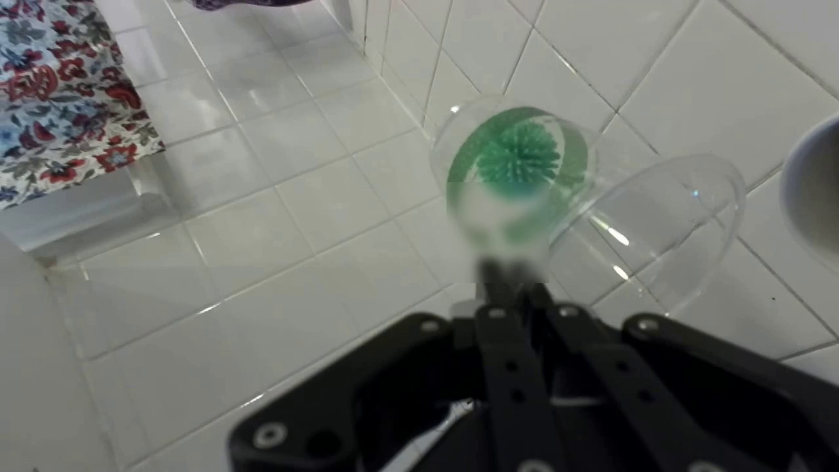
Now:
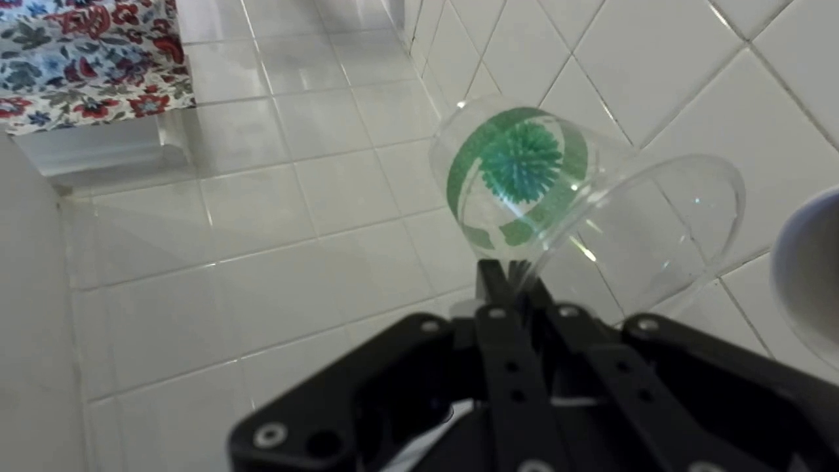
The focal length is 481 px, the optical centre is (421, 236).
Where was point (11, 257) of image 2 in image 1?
[16, 341]
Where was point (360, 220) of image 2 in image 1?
[353, 229]
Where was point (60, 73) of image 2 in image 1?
[16, 143]
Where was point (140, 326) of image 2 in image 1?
[159, 380]
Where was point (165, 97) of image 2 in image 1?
[131, 146]
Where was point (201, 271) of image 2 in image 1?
[207, 312]
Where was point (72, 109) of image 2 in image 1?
[38, 177]
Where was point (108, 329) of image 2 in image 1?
[127, 391]
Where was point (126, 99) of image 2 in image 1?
[91, 156]
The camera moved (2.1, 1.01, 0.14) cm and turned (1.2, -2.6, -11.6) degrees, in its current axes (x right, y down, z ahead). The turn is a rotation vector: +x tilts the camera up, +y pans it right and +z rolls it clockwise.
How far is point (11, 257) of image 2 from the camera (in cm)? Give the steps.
Same point in image 1: (16, 341)
Lens distortion: small
With the camera's turn undone = (16, 341) rotated by (-1.2, 2.6, 11.6) degrees = (38, 269)
Disparity in x = 38 − 11 = 27 px
Pixels from centre = 38 − 421 = -383 px
Depth = (focal length × move right − pixels from centre × move ahead) ÷ disparity = (481 × 2.1 − (-383) × 0.14) ÷ 27 = (1010.1 − (-53.62)) ÷ 27 = 1063.72 ÷ 27 = 39.4 cm
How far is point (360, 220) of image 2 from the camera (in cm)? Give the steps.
Same point in image 1: (353, 229)
Lens distortion: small
With the camera's turn undone = (353, 229) rotated by (-1.2, 2.6, 11.6) degrees = (377, 228)
Disparity in x = 377 − 360 = 17 px
Pixels from centre = 377 − 421 = -44 px
Depth = (focal length × move right − pixels from centre × move ahead) ÷ disparity = (481 × 2.1 − (-44) × 0.14) ÷ 17 = (1010.1 − (-6.16)) ÷ 17 = 1016.26 ÷ 17 = 59.8 cm
